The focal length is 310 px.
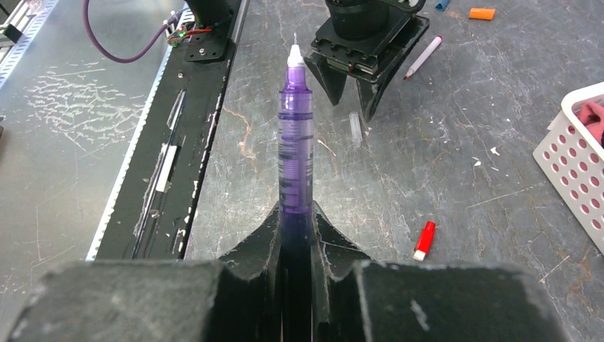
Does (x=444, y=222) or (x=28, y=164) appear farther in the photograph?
(x=28, y=164)

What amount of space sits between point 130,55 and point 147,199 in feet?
0.992

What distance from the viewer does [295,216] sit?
0.320 ft

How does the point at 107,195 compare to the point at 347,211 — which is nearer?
the point at 347,211

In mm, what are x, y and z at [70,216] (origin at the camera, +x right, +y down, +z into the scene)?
(-312, 61, 414)

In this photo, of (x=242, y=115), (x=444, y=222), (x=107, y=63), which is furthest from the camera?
(x=107, y=63)

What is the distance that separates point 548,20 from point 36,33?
91.9cm

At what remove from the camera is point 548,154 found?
0.303 metres

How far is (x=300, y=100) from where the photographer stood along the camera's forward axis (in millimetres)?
84

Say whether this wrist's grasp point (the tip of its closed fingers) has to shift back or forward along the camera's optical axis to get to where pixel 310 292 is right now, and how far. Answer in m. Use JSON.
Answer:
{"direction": "back", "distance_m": 0.105}

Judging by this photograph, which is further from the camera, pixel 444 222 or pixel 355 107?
pixel 355 107

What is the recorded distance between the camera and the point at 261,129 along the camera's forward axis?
0.420m

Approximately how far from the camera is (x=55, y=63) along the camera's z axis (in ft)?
1.906

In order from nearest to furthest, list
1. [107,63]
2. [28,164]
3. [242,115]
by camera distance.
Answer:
1. [242,115]
2. [28,164]
3. [107,63]

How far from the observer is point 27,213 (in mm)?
430

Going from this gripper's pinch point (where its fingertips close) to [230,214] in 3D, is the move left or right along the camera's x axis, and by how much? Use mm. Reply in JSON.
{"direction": "left", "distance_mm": 83}

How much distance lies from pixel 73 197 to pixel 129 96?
0.177 m

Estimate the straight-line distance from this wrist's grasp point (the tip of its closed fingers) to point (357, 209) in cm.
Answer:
20.6

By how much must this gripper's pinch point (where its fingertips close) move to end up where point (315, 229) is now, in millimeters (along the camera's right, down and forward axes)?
(7, 3, -46)

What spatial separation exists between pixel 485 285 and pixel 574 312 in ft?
1.106

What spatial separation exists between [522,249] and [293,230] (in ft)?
0.969

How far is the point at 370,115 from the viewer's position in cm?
36.6

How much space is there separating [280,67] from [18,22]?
25.62 inches

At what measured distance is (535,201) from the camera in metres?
0.311

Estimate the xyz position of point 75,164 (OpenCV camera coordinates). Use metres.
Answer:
(-0.336, -0.012, 0.455)

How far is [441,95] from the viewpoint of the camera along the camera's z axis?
1.273ft

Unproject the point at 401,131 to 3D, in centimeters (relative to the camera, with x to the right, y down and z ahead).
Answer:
(12.4, -5.0, 37.6)
